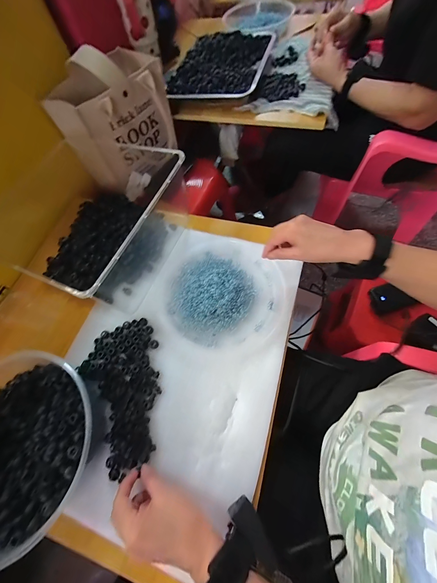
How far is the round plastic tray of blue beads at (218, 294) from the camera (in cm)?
47.3
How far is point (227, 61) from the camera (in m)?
0.69
